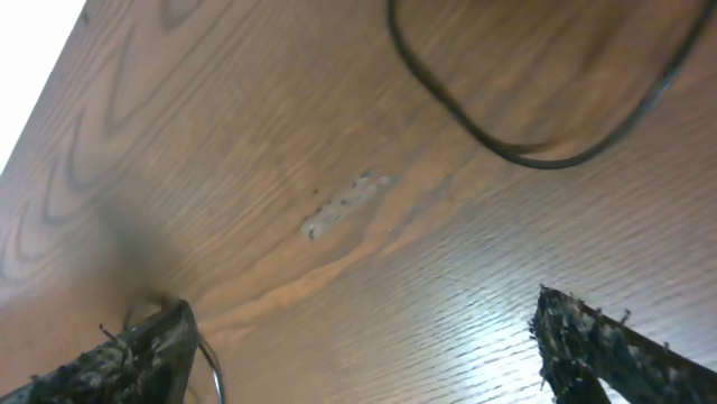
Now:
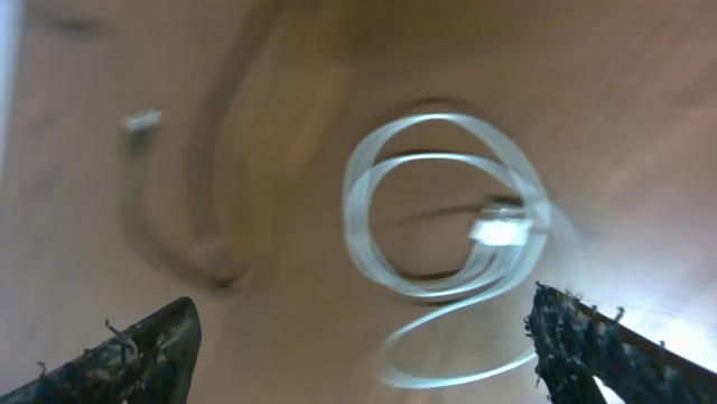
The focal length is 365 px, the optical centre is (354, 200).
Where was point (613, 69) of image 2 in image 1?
out of view
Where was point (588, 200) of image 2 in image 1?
out of view
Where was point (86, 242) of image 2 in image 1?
[266, 21]
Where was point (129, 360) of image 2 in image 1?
on the gripper
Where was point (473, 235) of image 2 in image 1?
out of view
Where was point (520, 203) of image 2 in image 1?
out of view
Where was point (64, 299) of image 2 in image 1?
[190, 93]
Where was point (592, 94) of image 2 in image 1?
out of view
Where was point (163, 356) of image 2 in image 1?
on the gripper
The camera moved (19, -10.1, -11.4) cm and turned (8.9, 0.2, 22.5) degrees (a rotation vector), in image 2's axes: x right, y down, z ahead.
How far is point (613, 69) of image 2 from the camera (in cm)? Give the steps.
In image 1: out of view, so can't triangulate
Depth ≈ 19.2 cm
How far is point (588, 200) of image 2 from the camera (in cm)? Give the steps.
In image 1: out of view, so can't triangulate
Depth ≈ 20.9 cm
